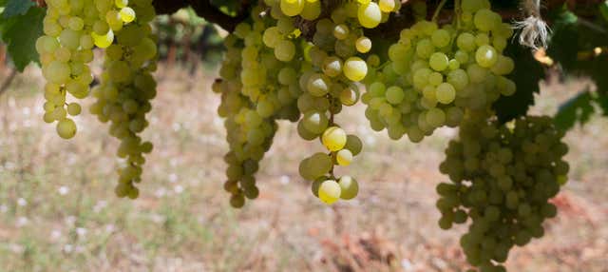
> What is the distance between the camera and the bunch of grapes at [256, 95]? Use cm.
It's about 83.4 centimetres away.
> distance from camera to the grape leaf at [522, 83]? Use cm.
The camera is 98.0 centimetres from the grape leaf at [522, 83].
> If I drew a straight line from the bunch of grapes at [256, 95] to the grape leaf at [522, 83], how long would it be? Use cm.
Roughly 28.4 centimetres in a straight line.
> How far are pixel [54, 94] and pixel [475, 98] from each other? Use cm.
~28.0 centimetres
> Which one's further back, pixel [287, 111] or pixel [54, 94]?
My answer is pixel [287, 111].
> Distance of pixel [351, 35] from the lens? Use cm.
Approximately 67.8 centimetres.
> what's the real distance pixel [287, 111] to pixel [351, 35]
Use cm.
Approximately 16.8 centimetres.
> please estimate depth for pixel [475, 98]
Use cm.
70.7 centimetres or so.
